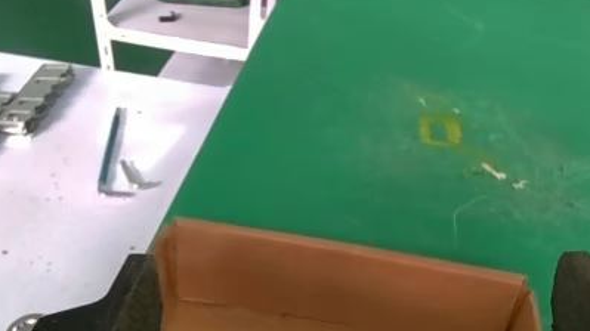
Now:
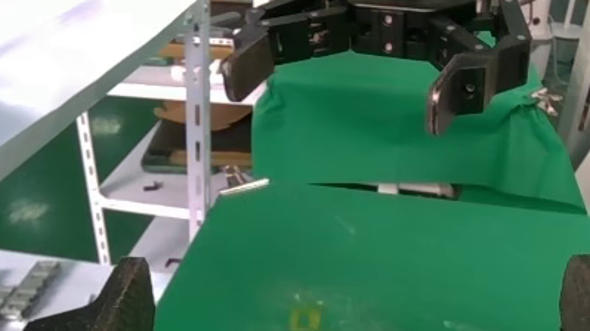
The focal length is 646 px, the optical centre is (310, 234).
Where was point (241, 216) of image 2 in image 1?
[326, 2]
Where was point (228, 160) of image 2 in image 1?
out of view
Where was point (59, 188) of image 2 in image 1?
[57, 27]
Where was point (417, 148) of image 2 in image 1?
out of view
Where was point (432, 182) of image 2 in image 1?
hidden
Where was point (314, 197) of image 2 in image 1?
out of view
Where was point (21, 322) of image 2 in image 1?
[26, 137]
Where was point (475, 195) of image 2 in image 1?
hidden
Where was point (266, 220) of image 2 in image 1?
[362, 8]
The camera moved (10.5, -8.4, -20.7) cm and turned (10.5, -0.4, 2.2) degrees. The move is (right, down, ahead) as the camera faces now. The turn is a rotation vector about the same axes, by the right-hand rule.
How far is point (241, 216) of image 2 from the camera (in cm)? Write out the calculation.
In image 1: (326, 2)
Lens distortion: small
With the camera's turn undone = (326, 2) rotated by (-10.5, 0.4, -2.2) degrees = (323, 128)
Parallax in y = 128 − 216 = -88 px
Pixels from centre = 128 − 234 = -106 px
Depth = (focal length × move down − pixels from centre × move ahead) / parallax = (646 × (-8.4) − (-106) × (-20.7)) / (-88) = (-5426.4 − 2194.2) / (-88) = -7620.6 / (-88) = 86.6 cm
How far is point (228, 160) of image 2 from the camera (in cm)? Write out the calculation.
In image 1: out of view, so can't triangulate
Depth by eye ≈ 185.1 cm
